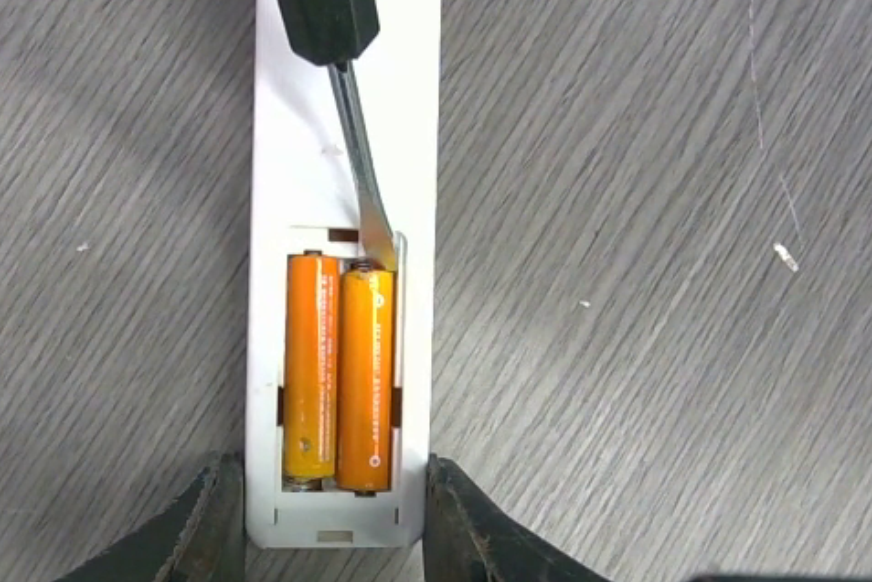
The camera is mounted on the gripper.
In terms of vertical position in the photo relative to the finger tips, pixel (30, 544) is further down.
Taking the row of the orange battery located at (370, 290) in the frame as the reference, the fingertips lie below it.
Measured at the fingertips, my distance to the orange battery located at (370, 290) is 4 centimeters.
